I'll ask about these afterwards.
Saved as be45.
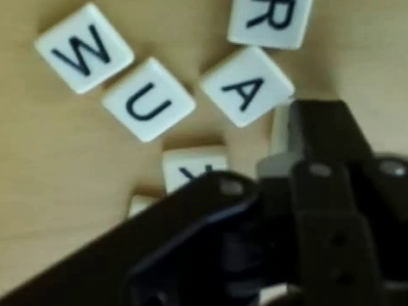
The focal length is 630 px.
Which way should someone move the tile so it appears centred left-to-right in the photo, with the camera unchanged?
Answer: right
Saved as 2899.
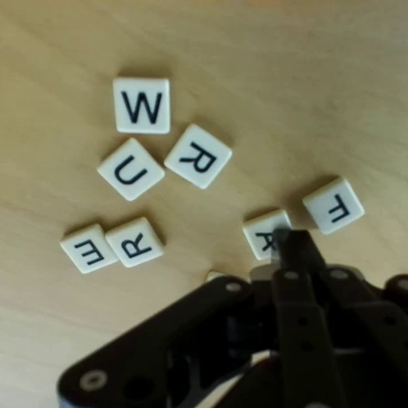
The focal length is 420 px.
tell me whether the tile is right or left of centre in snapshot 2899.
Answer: left
